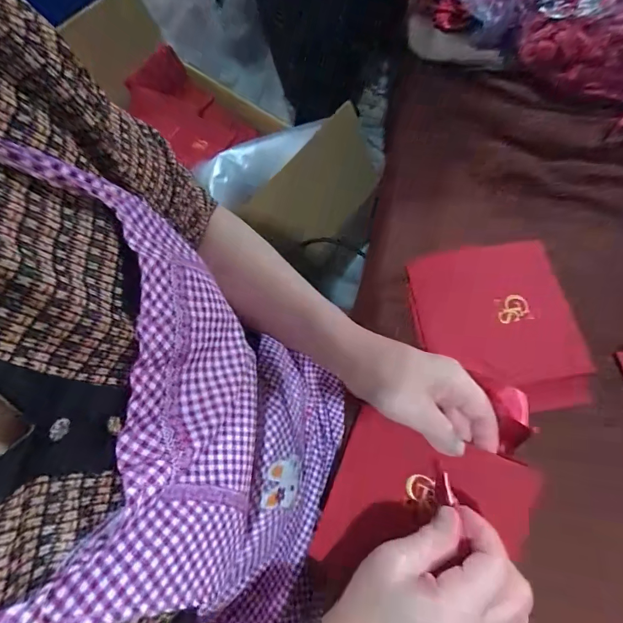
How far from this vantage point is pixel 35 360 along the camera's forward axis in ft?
0.54

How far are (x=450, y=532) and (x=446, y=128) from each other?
20.90 inches

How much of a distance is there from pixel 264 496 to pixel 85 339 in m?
0.21

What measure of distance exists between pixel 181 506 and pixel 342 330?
15.8 centimetres

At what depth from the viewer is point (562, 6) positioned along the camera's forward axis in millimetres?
374

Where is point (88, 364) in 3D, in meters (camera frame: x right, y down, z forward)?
(-0.105, 0.025, 0.184)

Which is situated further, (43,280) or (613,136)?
(613,136)

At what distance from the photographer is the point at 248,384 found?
300 mm

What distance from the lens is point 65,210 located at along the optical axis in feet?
0.60

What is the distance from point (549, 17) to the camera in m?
0.39

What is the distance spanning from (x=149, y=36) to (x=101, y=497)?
1135mm

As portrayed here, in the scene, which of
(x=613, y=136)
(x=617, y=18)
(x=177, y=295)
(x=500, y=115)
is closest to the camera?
(x=177, y=295)

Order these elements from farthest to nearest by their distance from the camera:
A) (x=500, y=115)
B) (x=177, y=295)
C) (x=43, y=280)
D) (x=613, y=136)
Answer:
1. (x=500, y=115)
2. (x=613, y=136)
3. (x=177, y=295)
4. (x=43, y=280)

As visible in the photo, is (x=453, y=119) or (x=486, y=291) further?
(x=453, y=119)

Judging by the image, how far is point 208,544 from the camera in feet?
0.76

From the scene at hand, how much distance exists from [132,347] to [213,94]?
91.1 cm

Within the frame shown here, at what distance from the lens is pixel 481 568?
0.23 meters

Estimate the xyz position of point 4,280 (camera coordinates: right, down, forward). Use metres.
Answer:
(-0.119, -0.012, 0.150)

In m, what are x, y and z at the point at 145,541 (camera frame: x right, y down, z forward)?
(-0.085, 0.117, 0.205)

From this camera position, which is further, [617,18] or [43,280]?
[617,18]

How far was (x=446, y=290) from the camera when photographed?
0.38 meters

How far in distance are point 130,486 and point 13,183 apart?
0.461 feet

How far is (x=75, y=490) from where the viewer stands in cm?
18.1
